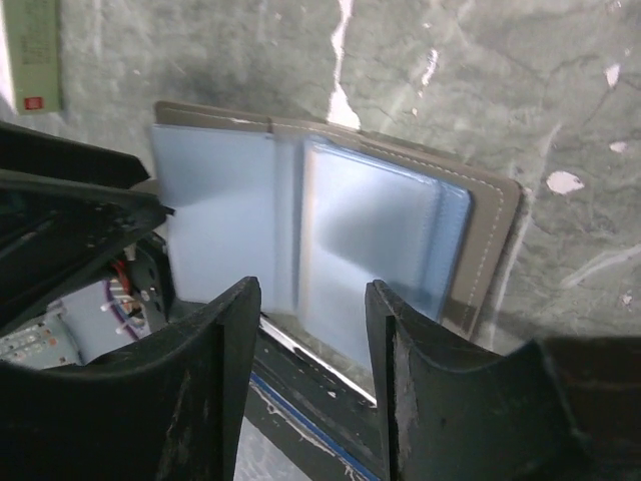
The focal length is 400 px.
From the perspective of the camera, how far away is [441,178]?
12.8 cm

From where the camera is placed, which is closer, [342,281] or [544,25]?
[544,25]

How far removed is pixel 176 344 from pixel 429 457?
0.181 ft

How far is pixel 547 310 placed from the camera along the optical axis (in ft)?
0.42

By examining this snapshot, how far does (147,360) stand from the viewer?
0.243ft

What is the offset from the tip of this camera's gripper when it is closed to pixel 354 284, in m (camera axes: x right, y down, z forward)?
(0.014, 0.002, 0.014)

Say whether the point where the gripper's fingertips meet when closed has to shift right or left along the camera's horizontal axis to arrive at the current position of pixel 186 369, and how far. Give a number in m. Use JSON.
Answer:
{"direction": "left", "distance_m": 0.024}

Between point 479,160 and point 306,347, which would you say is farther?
point 306,347

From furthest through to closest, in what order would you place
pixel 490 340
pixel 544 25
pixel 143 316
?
pixel 143 316
pixel 490 340
pixel 544 25

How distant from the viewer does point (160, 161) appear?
0.538 ft

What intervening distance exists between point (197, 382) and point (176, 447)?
1.3 centimetres

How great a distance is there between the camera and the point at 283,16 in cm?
15.0

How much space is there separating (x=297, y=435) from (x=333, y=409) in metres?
0.05

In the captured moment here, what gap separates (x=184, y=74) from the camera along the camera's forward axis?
0.669 feet

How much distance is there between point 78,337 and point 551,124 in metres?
0.74

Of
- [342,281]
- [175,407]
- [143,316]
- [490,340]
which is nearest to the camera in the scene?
[175,407]

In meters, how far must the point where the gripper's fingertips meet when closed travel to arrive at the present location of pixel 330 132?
0.06

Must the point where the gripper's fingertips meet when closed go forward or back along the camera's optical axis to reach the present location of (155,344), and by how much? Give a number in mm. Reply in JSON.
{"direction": "back", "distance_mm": 64}

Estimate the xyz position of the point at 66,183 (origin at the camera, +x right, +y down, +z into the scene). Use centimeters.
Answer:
(-10.3, -2.1, 15.4)

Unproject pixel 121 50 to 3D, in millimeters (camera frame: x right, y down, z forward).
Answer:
(-125, -113, 235)

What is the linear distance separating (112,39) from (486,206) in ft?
0.79

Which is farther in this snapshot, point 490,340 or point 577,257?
point 490,340

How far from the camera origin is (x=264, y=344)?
0.25m

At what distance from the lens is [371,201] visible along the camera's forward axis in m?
0.14

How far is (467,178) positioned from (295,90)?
0.08 m

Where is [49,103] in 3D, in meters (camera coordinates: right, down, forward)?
(-0.227, -0.109, 0.317)

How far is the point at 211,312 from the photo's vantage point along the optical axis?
0.11m
